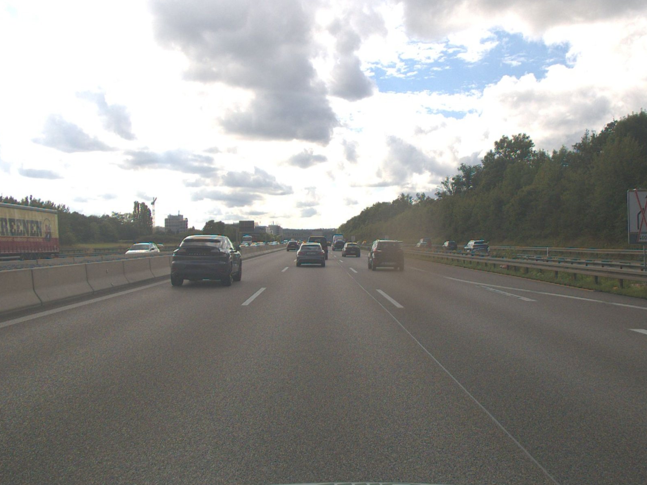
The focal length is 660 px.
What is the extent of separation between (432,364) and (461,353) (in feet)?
3.57

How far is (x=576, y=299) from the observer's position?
18276 mm

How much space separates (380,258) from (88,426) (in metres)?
29.7

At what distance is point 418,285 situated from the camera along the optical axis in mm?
23627

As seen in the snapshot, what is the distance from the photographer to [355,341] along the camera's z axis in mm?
10027

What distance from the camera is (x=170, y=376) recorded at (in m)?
7.30

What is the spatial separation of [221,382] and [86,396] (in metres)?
1.39

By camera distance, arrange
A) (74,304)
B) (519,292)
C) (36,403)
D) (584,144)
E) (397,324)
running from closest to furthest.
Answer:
(36,403)
(397,324)
(74,304)
(519,292)
(584,144)

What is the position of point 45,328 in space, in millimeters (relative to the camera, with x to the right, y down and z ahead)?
(-4816, 1424, 11478)

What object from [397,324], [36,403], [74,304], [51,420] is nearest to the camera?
[51,420]

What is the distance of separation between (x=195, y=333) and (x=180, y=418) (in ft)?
17.0

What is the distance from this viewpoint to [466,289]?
2131 cm

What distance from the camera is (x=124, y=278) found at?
2180 centimetres

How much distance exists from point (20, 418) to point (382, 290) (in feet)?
51.2

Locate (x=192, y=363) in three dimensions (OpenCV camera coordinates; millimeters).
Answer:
(-1611, 1424, 8134)

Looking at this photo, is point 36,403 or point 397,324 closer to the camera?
point 36,403

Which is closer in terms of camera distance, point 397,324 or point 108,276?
point 397,324

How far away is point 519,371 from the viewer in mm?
7805

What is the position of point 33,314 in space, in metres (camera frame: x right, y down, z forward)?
(-5.84, 1.38, 13.35)

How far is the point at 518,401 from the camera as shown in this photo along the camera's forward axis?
6378mm

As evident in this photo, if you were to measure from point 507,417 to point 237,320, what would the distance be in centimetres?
739

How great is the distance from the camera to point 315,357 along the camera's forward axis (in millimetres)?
8647

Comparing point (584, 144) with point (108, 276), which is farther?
point (584, 144)
